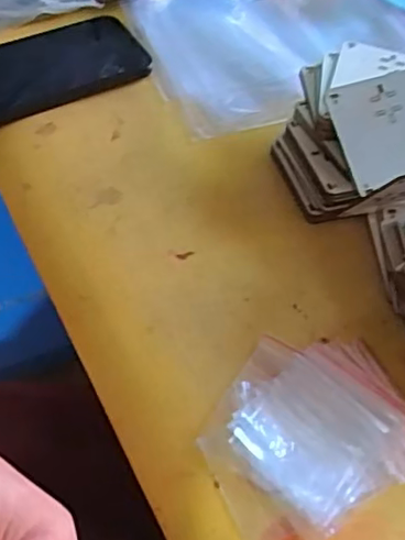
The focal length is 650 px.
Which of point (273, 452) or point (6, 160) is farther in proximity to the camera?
point (6, 160)

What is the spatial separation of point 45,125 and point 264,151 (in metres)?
0.160

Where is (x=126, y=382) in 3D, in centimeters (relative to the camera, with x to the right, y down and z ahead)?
(-4.3, 6.3, 36.3)

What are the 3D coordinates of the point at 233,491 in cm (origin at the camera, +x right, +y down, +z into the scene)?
(1.5, 11.0, 32.5)

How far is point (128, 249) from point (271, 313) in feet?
0.320

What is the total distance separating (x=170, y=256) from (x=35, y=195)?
0.106 meters

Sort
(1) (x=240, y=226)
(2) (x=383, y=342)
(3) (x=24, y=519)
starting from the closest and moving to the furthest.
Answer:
(3) (x=24, y=519), (2) (x=383, y=342), (1) (x=240, y=226)

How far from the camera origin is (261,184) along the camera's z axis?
1.486ft

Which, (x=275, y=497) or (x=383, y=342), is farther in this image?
(x=383, y=342)

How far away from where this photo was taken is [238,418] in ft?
1.117

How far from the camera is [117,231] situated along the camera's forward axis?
0.414m

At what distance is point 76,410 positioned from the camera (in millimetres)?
533

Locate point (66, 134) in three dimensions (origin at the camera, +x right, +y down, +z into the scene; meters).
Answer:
(-0.099, -0.098, 0.464)

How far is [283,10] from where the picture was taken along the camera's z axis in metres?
0.582

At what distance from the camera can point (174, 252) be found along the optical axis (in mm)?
409

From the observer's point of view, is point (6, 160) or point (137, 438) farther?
point (6, 160)

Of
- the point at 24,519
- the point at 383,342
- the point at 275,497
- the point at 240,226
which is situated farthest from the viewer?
the point at 240,226

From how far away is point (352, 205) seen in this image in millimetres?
407

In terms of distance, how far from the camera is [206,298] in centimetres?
39.2

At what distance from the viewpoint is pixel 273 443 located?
0.335 meters

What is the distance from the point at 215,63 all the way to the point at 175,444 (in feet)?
1.081

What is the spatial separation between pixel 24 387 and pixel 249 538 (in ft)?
0.970
